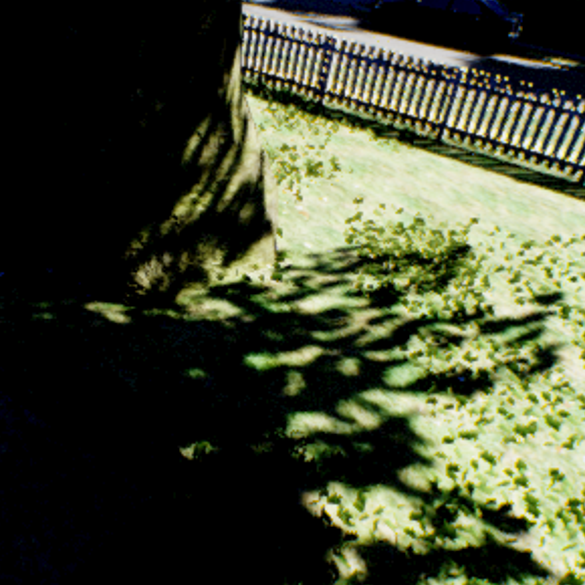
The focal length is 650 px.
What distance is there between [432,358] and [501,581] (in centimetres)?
232

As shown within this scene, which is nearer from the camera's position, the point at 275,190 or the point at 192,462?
the point at 192,462

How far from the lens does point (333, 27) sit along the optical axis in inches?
878

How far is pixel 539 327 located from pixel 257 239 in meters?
3.08

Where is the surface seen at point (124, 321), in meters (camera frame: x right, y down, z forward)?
(-1.54, 0.26, 5.69)

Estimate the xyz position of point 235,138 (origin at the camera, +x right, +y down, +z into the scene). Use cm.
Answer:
(-59, -150, 624)

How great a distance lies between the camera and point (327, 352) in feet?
19.5

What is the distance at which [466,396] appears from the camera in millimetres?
5825

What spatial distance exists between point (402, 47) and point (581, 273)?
47.9 ft

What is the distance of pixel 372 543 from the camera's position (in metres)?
4.25

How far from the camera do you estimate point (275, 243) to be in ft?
23.8

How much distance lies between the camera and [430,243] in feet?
27.4

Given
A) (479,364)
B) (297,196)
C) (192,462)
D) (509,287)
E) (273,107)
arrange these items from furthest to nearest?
(273,107) > (297,196) > (509,287) > (479,364) > (192,462)

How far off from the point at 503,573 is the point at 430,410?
1.54 m

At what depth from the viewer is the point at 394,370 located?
5.93 m

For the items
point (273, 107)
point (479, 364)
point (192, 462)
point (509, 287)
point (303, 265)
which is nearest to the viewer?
point (192, 462)

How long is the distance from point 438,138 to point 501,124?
3.57ft

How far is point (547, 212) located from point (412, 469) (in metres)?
6.50

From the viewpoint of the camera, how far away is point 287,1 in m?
26.1

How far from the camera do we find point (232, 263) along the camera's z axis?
6705mm

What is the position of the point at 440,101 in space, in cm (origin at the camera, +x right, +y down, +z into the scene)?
(264, -351, 1232)

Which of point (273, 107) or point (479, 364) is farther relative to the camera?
point (273, 107)

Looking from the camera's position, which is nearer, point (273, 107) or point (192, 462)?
point (192, 462)
